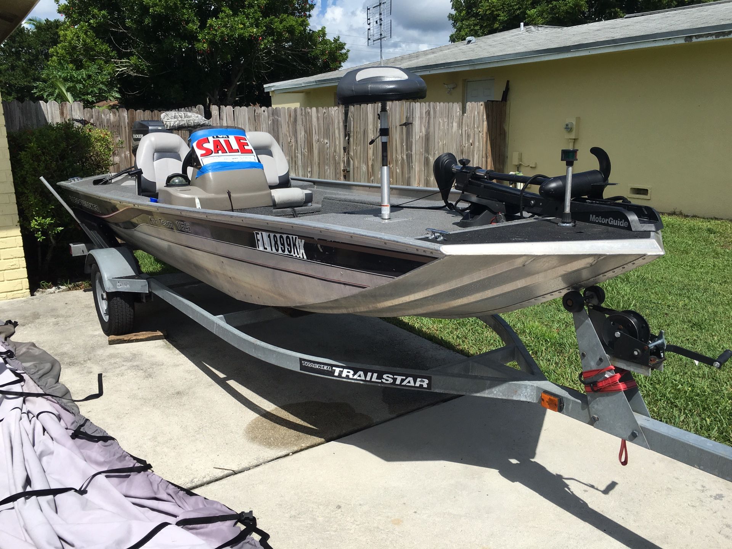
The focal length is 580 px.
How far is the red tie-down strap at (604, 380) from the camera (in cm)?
231.1
